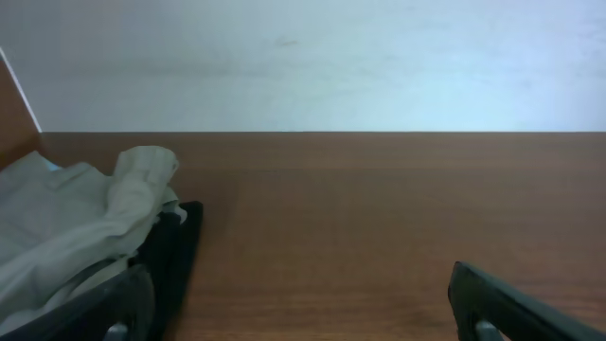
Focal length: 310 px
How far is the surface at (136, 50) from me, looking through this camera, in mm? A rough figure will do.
about 557 millimeters
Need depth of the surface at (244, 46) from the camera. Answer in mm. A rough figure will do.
about 556 millimeters
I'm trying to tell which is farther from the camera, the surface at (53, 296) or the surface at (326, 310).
the surface at (326, 310)
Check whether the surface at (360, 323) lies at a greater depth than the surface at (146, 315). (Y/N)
Y
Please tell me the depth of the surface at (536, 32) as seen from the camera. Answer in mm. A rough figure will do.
about 543 millimeters
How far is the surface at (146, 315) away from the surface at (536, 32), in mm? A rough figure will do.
about 709 millimeters
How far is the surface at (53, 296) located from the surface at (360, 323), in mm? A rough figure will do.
about 234 millimeters
